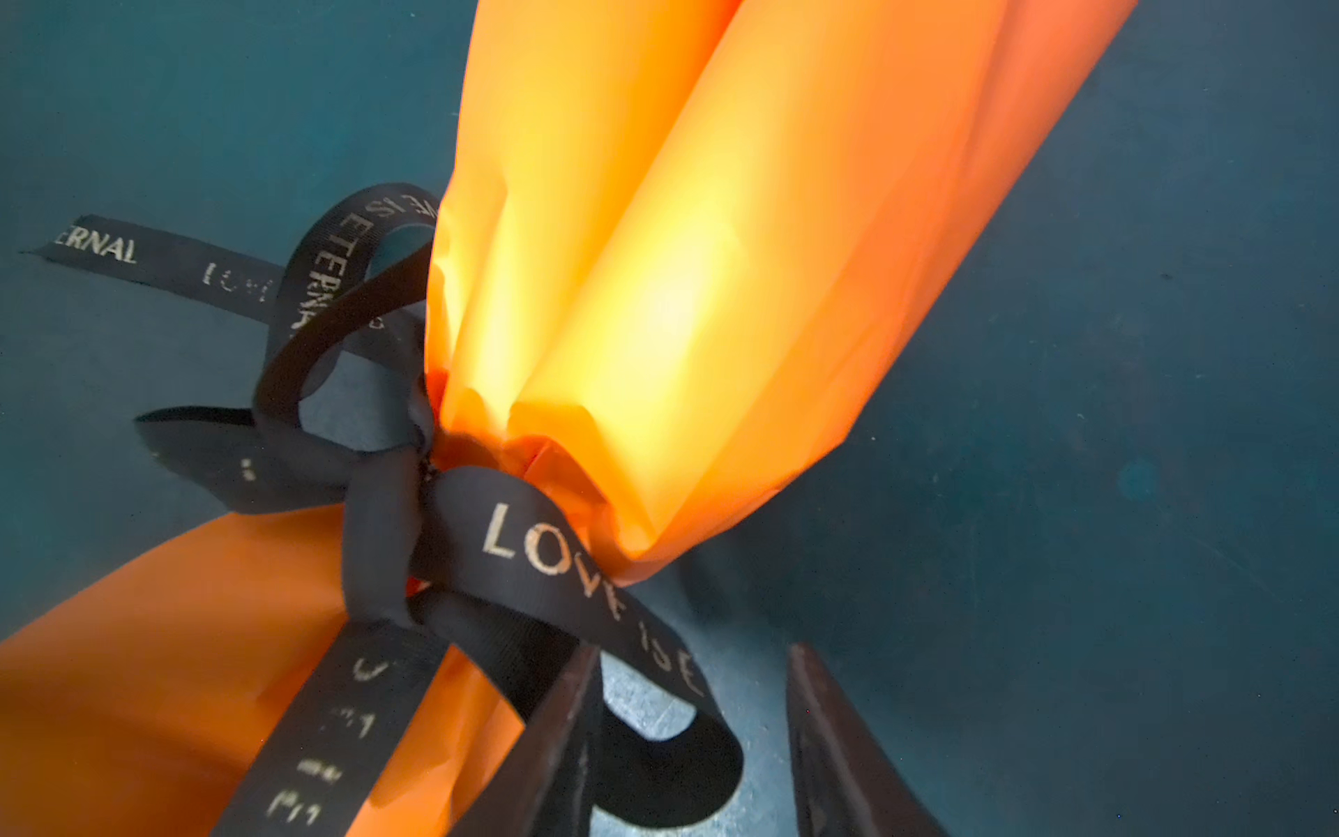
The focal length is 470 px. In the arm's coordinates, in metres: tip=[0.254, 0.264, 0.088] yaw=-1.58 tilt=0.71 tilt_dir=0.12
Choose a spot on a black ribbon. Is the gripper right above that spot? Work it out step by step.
Black ribbon: at (551, 552)
Where the gripper would land: (698, 609)
Offset right in the image ≈ -0.028 m
Offset up in the image ≈ 0.022 m
Image right, in the arm's axes = (cos(yaw), sin(yaw)) = (cos(-1.58), sin(-1.58)) = (-0.009, -1.000)
Image up, in the arm's axes = (-sin(yaw), cos(yaw)) = (1.000, -0.009)
Move = offset right × image right + offset up × image up = -0.028 × (-0.009, -1.000) + 0.022 × (1.000, -0.009) = (0.022, 0.028) m
New position = tip + move = (0.254, 0.264) + (0.022, 0.028) = (0.276, 0.292) m
Length of the move = √(0.022² + 0.028²) = 0.036 m
Lined up (within 0.02 m)? 0.036 ≥ 0.02, so no
